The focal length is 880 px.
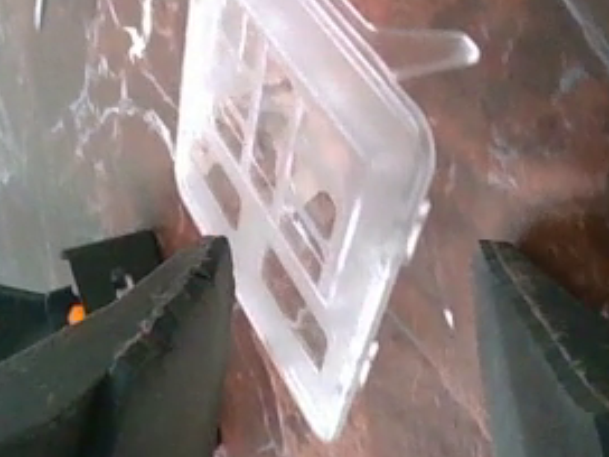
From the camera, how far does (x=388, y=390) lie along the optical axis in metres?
0.200

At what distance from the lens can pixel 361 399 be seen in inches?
8.40

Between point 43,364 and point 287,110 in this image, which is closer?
point 43,364

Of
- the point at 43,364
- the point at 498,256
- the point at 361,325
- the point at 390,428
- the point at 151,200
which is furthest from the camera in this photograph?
the point at 151,200

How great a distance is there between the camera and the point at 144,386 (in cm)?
9.4

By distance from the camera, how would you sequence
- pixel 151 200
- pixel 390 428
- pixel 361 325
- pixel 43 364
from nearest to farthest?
pixel 43 364 → pixel 361 325 → pixel 390 428 → pixel 151 200

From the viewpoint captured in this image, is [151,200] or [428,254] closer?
[428,254]

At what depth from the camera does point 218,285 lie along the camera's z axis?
0.141m

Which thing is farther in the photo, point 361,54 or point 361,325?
point 361,325

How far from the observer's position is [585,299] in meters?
0.134

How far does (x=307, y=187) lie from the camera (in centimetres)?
16.2

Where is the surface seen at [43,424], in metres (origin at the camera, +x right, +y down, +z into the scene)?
(-0.021, 0.015, 0.073)

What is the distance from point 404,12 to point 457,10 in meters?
0.016

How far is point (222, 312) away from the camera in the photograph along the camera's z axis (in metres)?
0.148

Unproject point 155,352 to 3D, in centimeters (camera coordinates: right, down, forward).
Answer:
(-1.6, 1.4, 10.0)

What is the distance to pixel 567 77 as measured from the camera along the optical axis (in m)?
0.125

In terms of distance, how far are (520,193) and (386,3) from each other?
46mm

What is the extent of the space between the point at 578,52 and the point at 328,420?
9.1 cm

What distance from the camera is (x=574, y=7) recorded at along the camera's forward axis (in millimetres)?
120

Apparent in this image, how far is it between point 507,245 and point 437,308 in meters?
0.040

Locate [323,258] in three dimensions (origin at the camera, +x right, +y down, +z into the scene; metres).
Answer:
(0.004, 0.005, 0.162)

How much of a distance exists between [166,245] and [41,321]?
17.4 centimetres

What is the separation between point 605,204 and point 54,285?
486 millimetres
